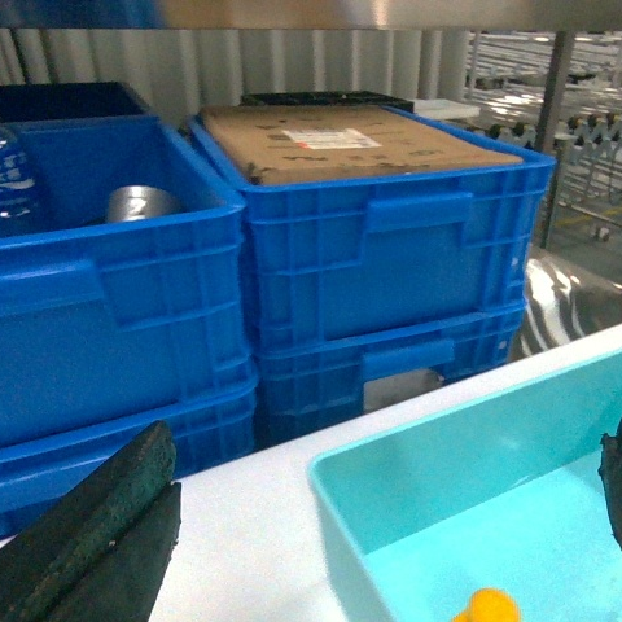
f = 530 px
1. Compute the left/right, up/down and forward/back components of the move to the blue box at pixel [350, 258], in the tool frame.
0.3 cm left, 12.0 cm down and 36.2 cm forward.
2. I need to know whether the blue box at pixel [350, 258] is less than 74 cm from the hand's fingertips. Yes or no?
Yes.
